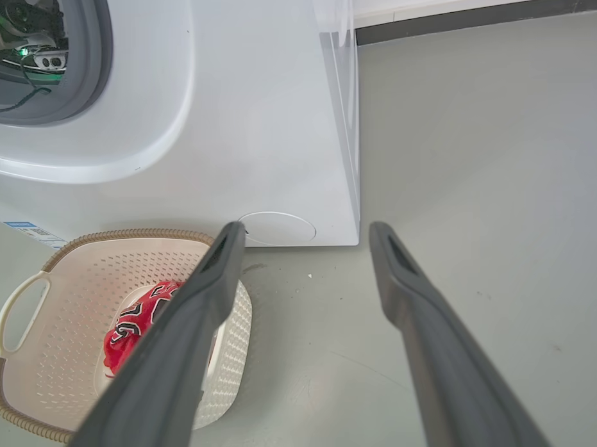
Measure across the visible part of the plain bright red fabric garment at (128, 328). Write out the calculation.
Real span ≈ 14.2 cm
Endpoints: (104, 362), (164, 281)
Apparent span = √((164 − 104)² + (362 − 281)²) = 101 px
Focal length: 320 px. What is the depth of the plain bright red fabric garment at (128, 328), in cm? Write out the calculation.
Distance from the camera = focal length × real span / apparent span = 320 × 14.2 / 101 = 45.0 cm
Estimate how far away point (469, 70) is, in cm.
67.4
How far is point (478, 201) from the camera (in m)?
0.512
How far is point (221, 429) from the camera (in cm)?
42.7
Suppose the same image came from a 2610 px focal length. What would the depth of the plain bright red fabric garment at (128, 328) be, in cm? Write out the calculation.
Distance from the camera = focal length × real span / apparent span = 2610 × 14.2 / 101 = 367.0 cm
